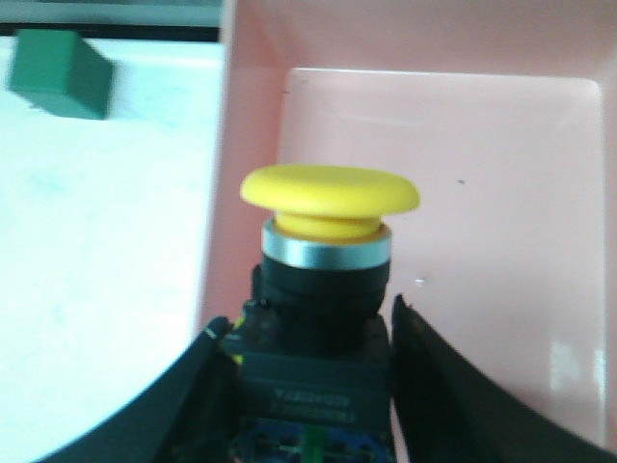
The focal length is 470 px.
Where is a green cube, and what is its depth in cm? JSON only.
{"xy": [61, 74], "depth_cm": 33.5}
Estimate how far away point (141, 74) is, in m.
0.38
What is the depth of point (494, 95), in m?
0.33
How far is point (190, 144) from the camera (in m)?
0.37
